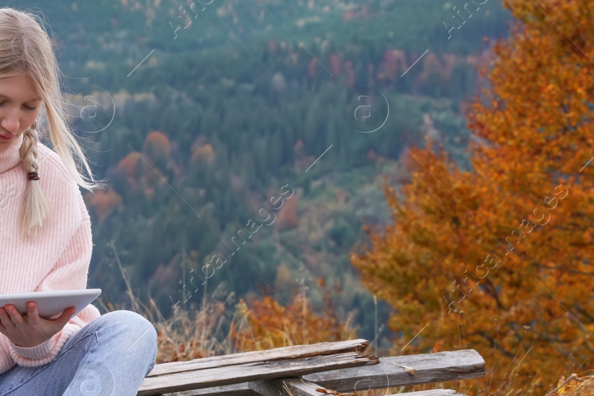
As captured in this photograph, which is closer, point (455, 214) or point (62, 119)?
point (62, 119)

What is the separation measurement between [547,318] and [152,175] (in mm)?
22132

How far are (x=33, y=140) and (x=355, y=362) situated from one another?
5.64 ft

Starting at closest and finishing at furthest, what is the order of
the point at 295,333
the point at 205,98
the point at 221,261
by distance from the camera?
the point at 295,333 → the point at 221,261 → the point at 205,98

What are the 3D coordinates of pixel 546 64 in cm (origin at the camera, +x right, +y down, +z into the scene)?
(399, -213, 1441)

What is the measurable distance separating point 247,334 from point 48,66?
4.48 meters

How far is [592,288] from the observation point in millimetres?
13295

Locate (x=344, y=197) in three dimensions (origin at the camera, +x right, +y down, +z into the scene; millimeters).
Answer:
(1904, 0, 35098)

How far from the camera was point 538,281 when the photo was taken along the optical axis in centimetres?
1327

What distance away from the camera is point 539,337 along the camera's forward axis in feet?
43.1

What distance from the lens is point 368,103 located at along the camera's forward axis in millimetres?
35039

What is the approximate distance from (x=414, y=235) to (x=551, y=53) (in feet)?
12.0

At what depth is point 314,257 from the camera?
32.2 metres

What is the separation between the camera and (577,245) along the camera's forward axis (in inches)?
525

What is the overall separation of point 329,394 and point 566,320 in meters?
10.8

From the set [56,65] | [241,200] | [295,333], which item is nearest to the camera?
[56,65]

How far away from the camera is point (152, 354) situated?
8.80 ft

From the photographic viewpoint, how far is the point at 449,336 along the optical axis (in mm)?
13093

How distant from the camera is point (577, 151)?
1371 cm

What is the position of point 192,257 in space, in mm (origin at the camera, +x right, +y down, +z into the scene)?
(-3039, 1726, 24999)

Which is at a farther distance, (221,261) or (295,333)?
(221,261)

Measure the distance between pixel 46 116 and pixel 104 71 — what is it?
4842cm

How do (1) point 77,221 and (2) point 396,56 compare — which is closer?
(1) point 77,221
